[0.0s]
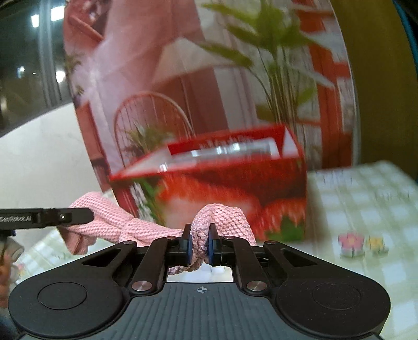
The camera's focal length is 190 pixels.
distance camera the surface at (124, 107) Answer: 28.1 inches
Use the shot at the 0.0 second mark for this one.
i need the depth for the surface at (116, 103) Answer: 28.6 inches
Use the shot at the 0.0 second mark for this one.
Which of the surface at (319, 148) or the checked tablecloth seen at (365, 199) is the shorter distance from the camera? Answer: The checked tablecloth seen at (365, 199)
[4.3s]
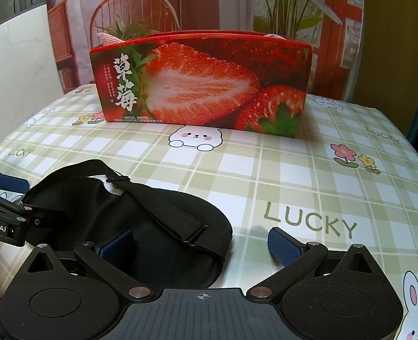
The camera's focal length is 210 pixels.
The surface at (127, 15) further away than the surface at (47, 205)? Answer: Yes
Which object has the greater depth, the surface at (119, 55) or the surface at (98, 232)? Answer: The surface at (119, 55)
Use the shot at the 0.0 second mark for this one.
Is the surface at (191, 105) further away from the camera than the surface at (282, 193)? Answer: Yes
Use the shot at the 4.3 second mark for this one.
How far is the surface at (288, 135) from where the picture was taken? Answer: 10.7 inches
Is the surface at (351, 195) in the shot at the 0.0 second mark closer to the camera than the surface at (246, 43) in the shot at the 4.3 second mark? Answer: No
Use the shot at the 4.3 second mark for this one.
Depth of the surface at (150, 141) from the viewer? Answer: 10.6 inches
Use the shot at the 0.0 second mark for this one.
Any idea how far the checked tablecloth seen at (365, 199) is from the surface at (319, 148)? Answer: 10.2 inches
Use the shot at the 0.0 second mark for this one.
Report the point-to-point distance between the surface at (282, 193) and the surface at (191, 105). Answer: 18.3 inches
